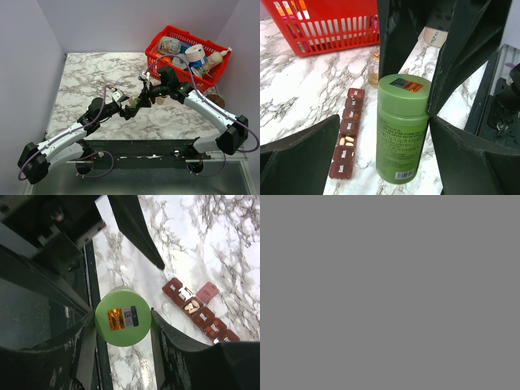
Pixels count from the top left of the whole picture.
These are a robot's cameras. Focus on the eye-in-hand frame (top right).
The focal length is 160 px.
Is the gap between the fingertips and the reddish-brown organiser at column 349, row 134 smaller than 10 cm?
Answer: no
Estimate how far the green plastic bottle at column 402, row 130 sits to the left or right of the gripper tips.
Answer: 1.6 cm right to line up with the green plastic bottle at column 402, row 130.
